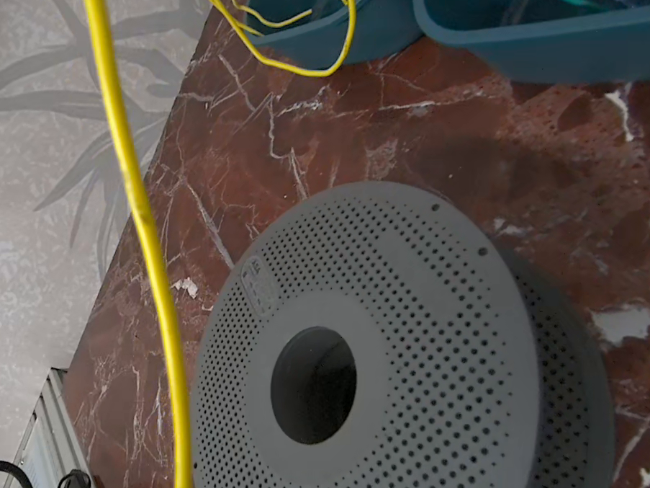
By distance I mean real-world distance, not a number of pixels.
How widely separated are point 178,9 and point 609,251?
24.37 inches

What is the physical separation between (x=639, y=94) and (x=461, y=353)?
0.484 ft

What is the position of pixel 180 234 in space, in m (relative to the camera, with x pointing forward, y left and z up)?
(0.517, 0.159, 0.010)

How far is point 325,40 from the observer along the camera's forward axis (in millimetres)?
365

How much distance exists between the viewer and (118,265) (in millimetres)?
605

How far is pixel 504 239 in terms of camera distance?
0.290 meters

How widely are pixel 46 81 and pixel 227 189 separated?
32.3 cm

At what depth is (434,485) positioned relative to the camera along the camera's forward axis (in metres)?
0.195

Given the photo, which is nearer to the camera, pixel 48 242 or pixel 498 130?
pixel 498 130

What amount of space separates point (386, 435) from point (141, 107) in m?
0.605

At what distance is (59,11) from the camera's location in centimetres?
57.8

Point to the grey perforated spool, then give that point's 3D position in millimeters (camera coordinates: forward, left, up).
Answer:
(434, 369), at (211, -39, -47)

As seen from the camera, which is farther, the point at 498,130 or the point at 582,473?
the point at 498,130

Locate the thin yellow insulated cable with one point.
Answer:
[121,145]

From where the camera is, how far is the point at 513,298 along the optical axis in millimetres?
203

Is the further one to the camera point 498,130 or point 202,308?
point 202,308

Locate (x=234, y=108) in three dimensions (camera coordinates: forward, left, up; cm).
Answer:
(52.2, 10.0, 13.4)

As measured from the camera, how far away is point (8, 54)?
0.547 m

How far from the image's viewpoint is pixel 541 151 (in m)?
0.294
